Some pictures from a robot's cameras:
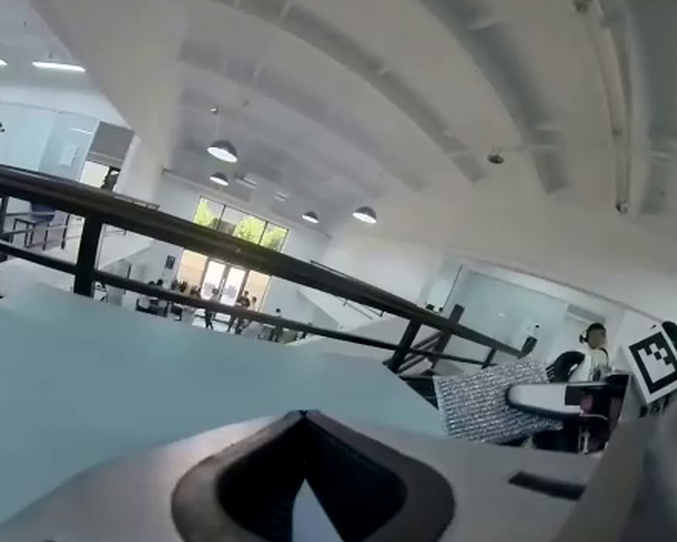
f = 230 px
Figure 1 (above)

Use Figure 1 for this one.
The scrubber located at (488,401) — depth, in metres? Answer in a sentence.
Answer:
Its depth is about 0.21 m.
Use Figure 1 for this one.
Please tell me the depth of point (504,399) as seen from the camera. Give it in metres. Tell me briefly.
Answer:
Estimated at 0.20 m.
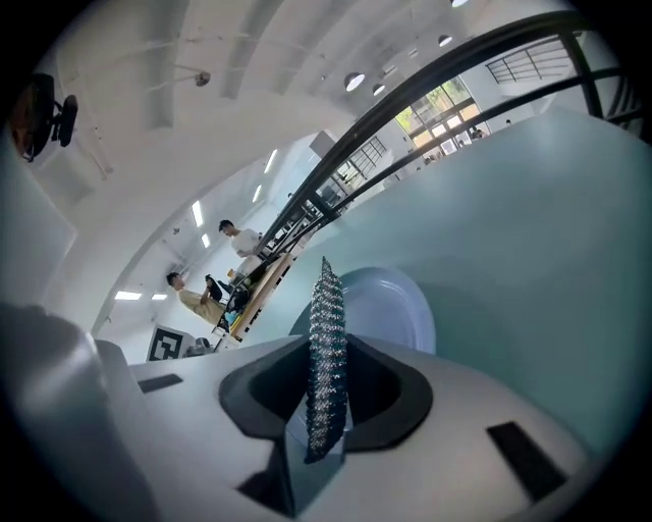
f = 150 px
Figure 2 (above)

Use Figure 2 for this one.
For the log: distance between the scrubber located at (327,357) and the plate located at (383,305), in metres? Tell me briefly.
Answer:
Roughly 0.14 m.
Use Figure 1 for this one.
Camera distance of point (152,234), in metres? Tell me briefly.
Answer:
Somewhere near 0.55 m.
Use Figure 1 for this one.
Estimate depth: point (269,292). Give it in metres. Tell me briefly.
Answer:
About 7.18 m.
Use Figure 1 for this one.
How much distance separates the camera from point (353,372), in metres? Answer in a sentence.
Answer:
I'd estimate 0.75 m.
